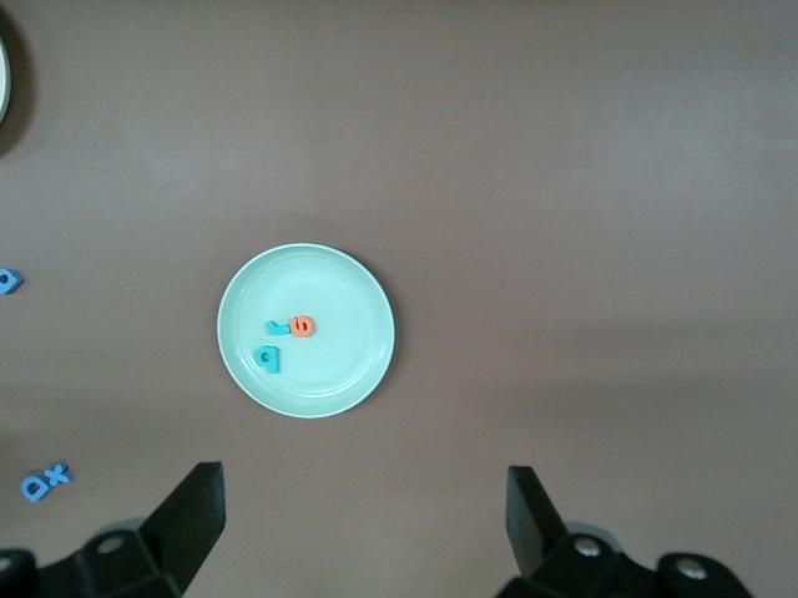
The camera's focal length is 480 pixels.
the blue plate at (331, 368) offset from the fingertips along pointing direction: 39cm
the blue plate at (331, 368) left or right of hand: Left
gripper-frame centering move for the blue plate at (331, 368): 7cm to the left and 6cm down
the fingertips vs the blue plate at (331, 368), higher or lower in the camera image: Lower
